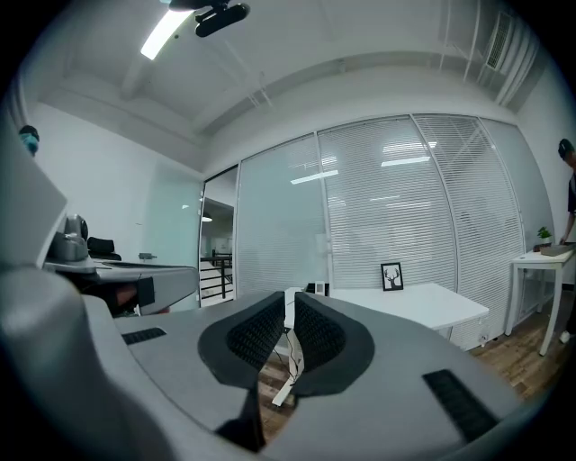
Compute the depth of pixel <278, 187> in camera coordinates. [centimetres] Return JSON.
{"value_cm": 146.2}
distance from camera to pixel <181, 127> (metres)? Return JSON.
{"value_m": 1.886}
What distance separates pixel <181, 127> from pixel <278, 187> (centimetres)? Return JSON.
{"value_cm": 254.5}
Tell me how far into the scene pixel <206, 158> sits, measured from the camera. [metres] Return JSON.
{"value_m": 2.341}
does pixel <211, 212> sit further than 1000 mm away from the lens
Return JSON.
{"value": true}
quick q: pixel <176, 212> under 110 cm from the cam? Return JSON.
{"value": false}
